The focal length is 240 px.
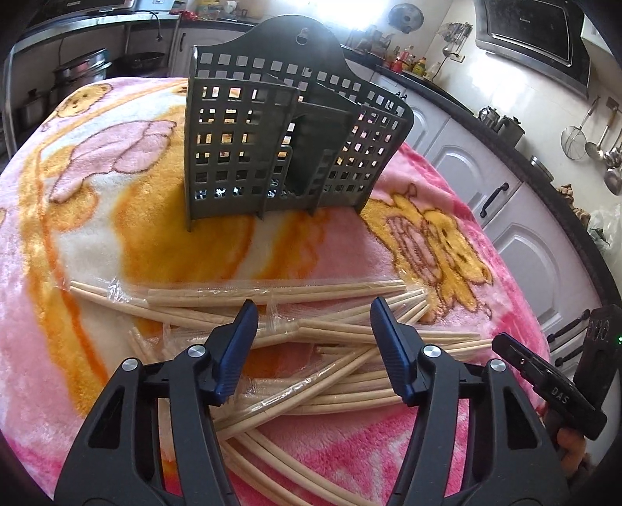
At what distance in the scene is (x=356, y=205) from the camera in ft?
0.808

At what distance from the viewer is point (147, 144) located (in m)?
0.207

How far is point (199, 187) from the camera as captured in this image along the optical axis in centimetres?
14.6

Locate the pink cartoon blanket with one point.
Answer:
[97, 241]

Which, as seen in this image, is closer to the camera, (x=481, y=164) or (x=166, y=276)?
(x=166, y=276)

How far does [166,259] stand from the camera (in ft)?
0.460

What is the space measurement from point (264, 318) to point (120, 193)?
0.165 metres

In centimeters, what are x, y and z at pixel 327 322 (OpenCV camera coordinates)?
(1.0, 4.4, 13.8)

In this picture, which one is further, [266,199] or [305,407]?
[266,199]

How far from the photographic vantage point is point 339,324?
140mm

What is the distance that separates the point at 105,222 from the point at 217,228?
0.097m

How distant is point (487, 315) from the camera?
220 millimetres

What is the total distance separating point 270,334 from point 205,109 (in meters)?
0.130

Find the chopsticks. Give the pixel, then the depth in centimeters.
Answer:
(311, 331), 13.2 centimeters

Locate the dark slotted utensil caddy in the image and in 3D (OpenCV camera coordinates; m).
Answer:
[287,148], at (-0.015, -0.068, 0.152)

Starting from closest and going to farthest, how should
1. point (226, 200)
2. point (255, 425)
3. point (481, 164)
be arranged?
point (255, 425), point (226, 200), point (481, 164)

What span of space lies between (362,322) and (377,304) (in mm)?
49

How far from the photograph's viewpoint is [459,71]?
3.624 feet

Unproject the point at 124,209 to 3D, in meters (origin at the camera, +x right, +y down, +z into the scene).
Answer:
(-0.150, -0.031, 0.149)

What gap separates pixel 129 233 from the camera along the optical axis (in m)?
0.139
